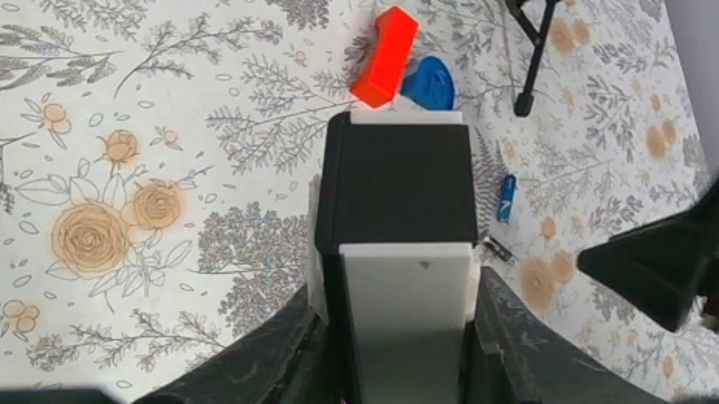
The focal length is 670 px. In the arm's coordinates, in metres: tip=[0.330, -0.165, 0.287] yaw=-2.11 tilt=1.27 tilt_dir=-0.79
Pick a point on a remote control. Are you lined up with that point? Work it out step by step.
Remote control: at (406, 344)
Going straight down, the gripper lands at: (89, 349)
Offset right in the image ~ -0.022 m (as if seen from straight overhead; perspective puts the point's pixel right of the landing spot)
Offset up in the image ~ -0.018 m
Image right, in the arm's axes = (cos(yaw), sin(yaw)) = (cos(-2.11), sin(-2.11)) = (-0.513, -0.858)
Image up, in the arm's axes = (-sin(yaw), cos(yaw)) = (0.858, -0.513)
Move = offset right * image right + offset up * image up = -0.022 * (-0.513, -0.858) + (-0.018) * (0.858, -0.513) = (-0.004, 0.028) m
New position = tip + move = (0.330, -0.165) + (-0.004, 0.028) = (0.326, -0.137) m
Length of the move = sqrt((-0.004)**2 + 0.028**2) = 0.028 m
Lined up (within 0.02 m)? 0.028 >= 0.02, so no
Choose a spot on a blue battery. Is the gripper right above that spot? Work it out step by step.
Blue battery: at (507, 197)
Going straight down, the gripper lands at: (89, 349)
Offset right in the image ~ 0.315 m
Offset up in the image ~ 0.146 m
Image right, in the arm's axes = (cos(yaw), sin(yaw)) = (cos(-2.11), sin(-2.11)) = (-0.513, -0.858)
Image up, in the arm's axes = (-sin(yaw), cos(yaw)) = (0.858, -0.513)
Move = offset right * image right + offset up * image up = 0.315 * (-0.513, -0.858) + 0.146 * (0.858, -0.513) = (-0.036, -0.345) m
New position = tip + move = (0.330, -0.165) + (-0.036, -0.345) = (0.294, -0.510) m
Length of the move = sqrt((-0.036)**2 + (-0.345)**2) = 0.347 m
Lined up (within 0.02 m)? 0.347 >= 0.02, so no
